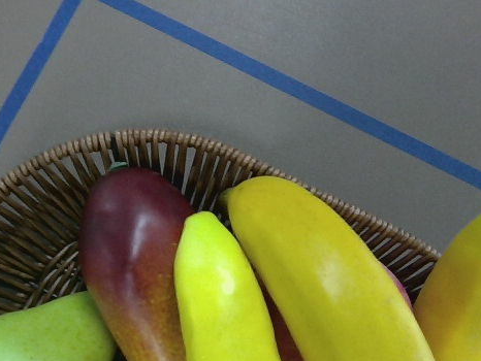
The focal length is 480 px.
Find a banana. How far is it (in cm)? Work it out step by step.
Position in the image: (360, 340)
Edge pixels: (299, 348), (401, 298)
Size in pixels = sqrt((401 - 299)**2 + (348 - 298)**2) = 114 px
Actual size ~ 4.0 cm
Depth = focal length * actual size / size in pixels = 480 * 4.0 / 114 = 16.8 cm
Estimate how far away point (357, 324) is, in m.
0.16
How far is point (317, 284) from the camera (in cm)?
16.6
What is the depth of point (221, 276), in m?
0.18
